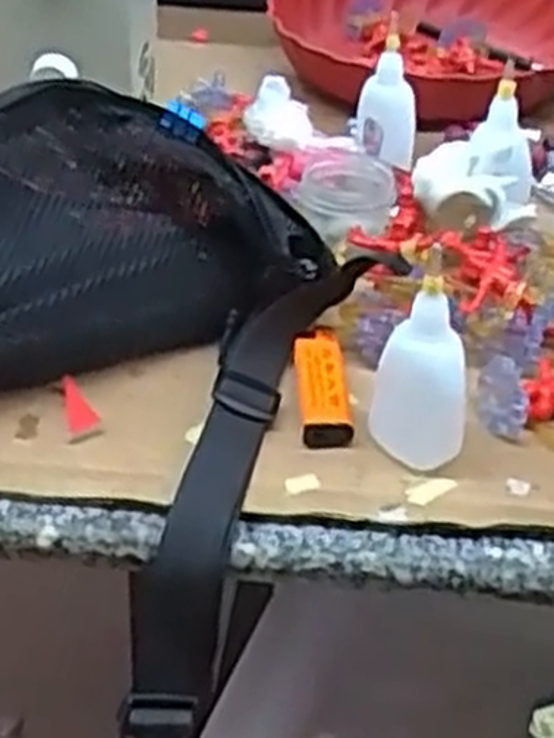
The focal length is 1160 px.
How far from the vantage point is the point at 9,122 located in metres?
0.56

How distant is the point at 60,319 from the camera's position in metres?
0.55

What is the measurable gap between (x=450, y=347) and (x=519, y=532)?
3.30 inches

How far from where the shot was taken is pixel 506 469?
0.52 meters

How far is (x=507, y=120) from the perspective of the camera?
67.9cm

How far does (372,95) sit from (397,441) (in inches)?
12.15

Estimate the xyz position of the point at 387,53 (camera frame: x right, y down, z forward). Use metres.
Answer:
(0.071, -0.203, 0.732)

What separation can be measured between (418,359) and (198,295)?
0.442ft

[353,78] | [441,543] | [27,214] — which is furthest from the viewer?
[353,78]

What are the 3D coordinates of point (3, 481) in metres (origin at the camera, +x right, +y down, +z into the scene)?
(-0.117, 0.048, 0.514)

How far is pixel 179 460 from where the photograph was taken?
1.722ft

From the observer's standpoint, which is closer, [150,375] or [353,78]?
[150,375]

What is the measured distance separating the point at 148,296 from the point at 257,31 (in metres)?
0.51

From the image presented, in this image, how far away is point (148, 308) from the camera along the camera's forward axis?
0.57 meters

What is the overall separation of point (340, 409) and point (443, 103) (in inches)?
13.65

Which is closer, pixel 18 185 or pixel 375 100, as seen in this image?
pixel 18 185

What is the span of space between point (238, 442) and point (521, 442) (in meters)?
0.13

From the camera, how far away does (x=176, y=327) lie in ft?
1.90

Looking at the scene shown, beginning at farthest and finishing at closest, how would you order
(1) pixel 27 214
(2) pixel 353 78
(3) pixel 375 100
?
(2) pixel 353 78, (3) pixel 375 100, (1) pixel 27 214

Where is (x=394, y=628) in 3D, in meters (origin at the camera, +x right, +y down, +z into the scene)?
(0.069, 0.151, 0.685)

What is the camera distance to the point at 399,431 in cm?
51.5

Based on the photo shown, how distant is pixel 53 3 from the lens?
0.68 m

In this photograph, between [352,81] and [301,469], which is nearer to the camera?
[301,469]
